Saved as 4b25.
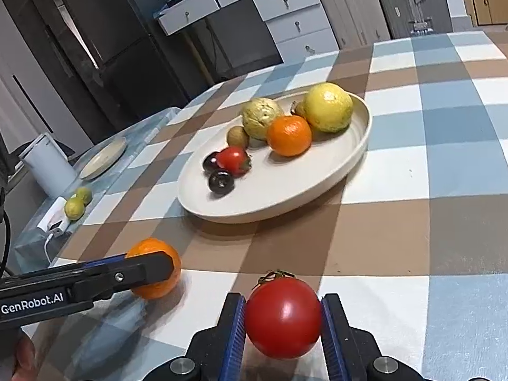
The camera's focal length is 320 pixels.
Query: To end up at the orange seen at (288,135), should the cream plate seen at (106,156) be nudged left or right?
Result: Right
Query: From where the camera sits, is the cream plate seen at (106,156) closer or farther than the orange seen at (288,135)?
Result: Farther
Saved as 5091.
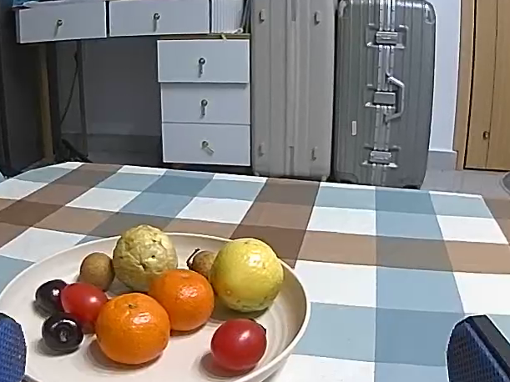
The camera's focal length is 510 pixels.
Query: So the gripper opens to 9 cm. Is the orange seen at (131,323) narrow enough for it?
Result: Yes
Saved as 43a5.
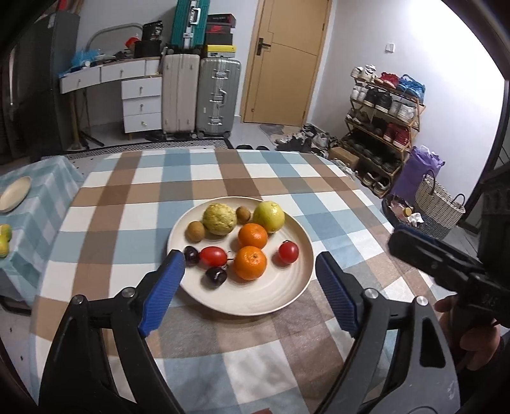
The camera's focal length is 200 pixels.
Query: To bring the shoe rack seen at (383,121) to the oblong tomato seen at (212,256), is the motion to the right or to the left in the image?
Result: Left
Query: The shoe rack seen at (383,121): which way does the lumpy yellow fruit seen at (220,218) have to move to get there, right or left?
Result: Right
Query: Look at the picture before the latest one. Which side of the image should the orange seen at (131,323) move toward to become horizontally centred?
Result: Right
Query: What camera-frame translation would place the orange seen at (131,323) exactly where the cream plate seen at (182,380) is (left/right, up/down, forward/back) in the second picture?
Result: Right: 3.2 cm; down: 3.8 cm; back: 0.1 cm
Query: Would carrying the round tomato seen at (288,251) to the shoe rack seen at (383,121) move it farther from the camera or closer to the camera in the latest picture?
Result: Farther
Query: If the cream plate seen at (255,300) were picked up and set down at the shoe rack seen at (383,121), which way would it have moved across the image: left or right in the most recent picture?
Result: Right
